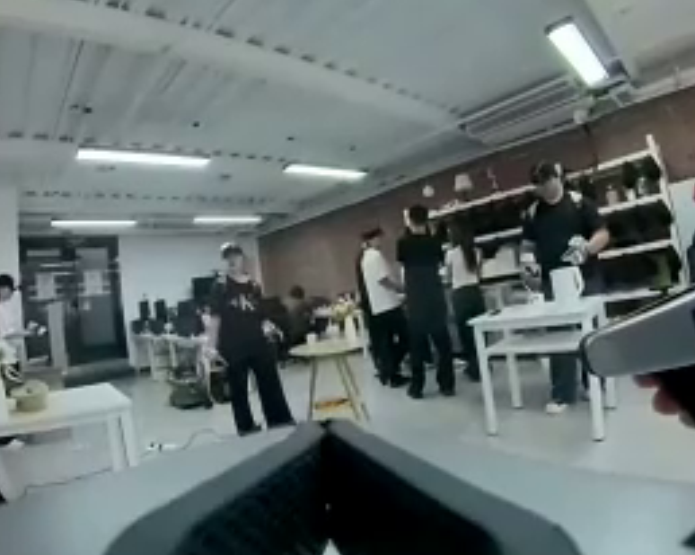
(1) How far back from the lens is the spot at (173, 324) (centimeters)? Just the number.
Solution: 502
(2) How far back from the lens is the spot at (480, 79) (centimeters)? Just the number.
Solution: 353
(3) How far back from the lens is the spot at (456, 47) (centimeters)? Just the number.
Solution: 292
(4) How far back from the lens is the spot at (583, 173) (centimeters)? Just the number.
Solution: 367
